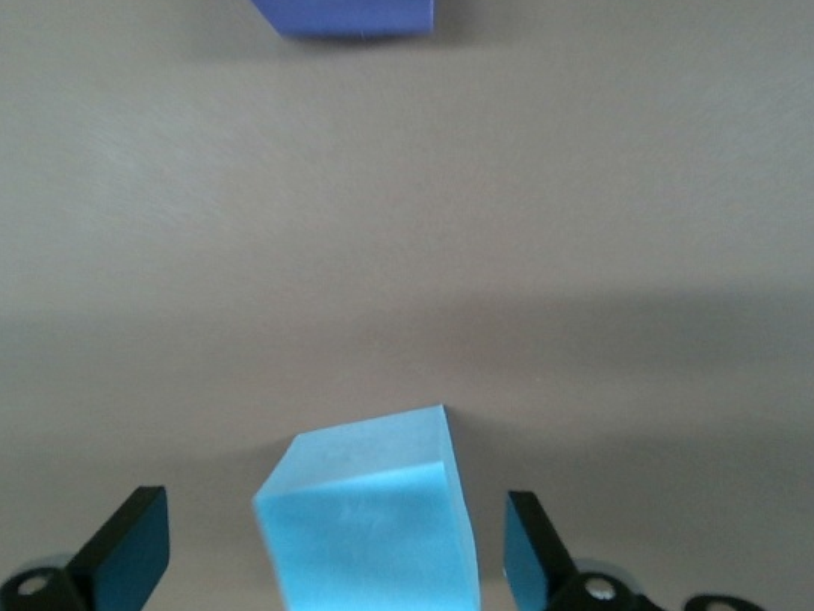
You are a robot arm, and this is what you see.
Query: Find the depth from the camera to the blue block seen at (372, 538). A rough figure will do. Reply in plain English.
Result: It's roughly 168 millimeters from the lens.
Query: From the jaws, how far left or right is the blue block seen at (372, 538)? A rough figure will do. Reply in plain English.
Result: It comes to 9 millimeters to the right.
